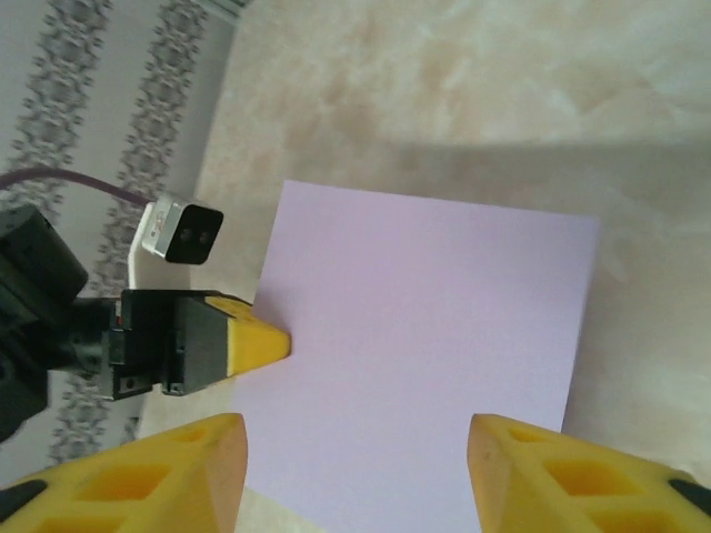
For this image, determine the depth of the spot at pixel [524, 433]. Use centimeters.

Close to 8.0 cm.

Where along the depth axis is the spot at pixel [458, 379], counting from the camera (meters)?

Around 0.202 m.

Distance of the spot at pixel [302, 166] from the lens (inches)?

17.6 in from the camera.

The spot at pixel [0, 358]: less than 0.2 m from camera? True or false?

False.

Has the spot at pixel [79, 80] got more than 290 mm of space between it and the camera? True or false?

True.

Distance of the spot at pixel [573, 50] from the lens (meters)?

It's 0.239 m away.

